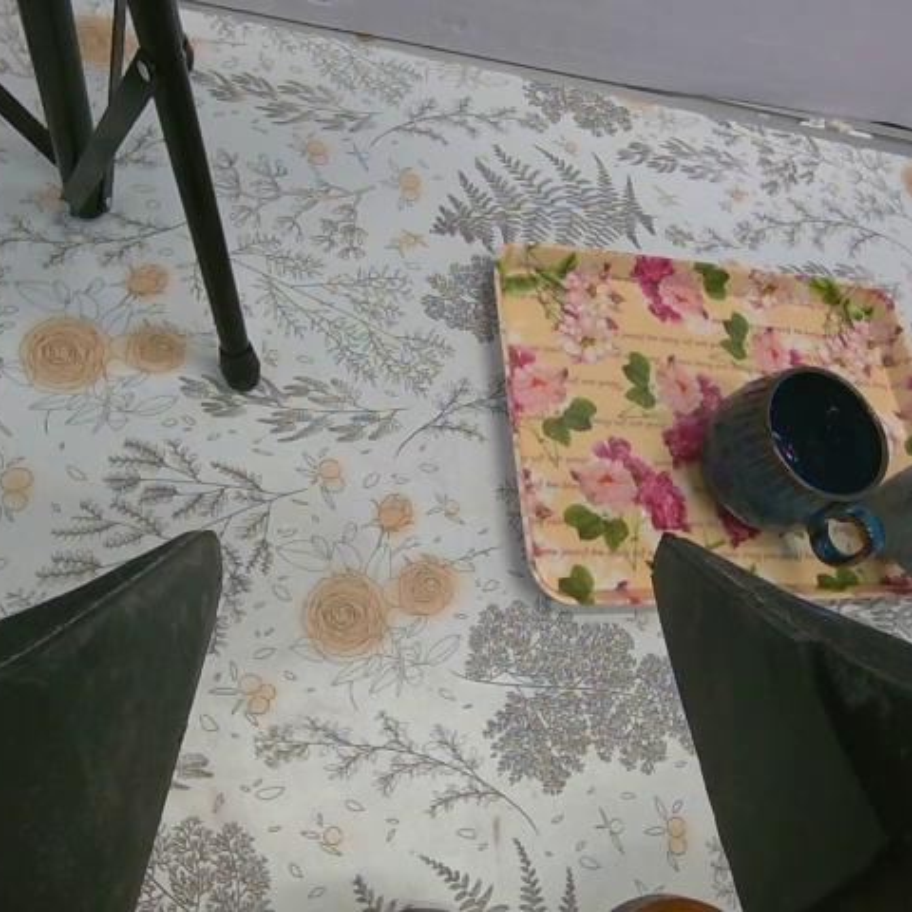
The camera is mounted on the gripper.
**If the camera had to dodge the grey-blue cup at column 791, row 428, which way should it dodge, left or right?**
left

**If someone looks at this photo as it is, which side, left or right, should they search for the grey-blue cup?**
right

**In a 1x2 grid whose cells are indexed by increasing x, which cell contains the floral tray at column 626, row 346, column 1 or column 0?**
column 1

